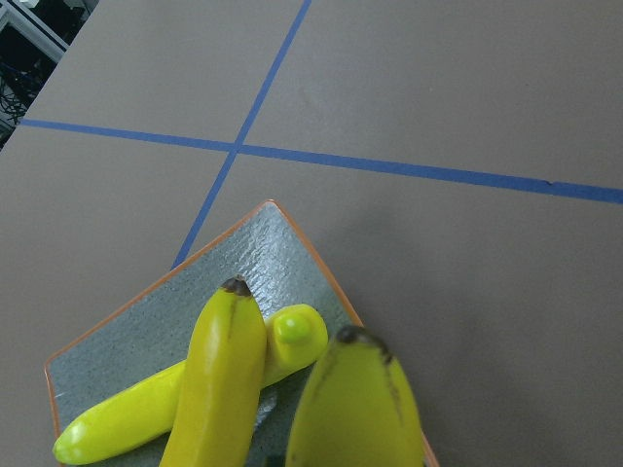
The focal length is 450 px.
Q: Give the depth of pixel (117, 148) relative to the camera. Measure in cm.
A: 51.5 centimetres.
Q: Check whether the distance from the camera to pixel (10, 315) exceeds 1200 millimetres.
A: No.
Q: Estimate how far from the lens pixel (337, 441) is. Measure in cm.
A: 12.5 centimetres.
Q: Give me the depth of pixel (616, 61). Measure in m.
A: 0.310 metres.
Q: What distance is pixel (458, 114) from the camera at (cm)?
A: 34.5 centimetres.
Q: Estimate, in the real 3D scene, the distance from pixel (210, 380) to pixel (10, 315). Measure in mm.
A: 366 millimetres.
